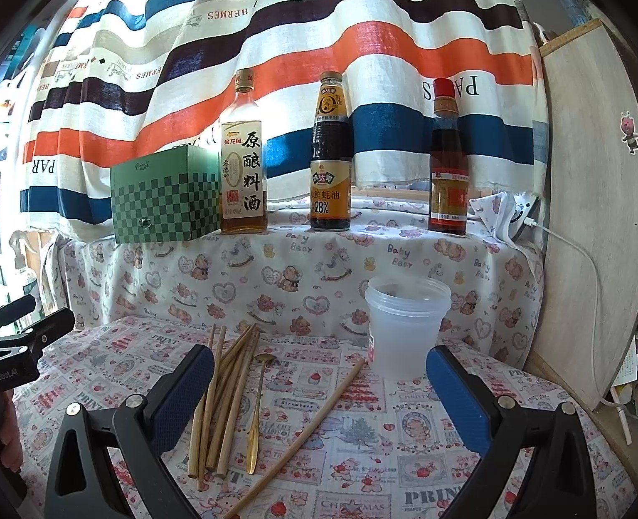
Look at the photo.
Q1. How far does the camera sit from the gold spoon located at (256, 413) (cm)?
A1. 20.2 cm

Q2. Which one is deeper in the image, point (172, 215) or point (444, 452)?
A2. Point (172, 215)

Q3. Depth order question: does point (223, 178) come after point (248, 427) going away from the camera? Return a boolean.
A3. True

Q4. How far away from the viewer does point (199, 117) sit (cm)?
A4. 38.4 cm

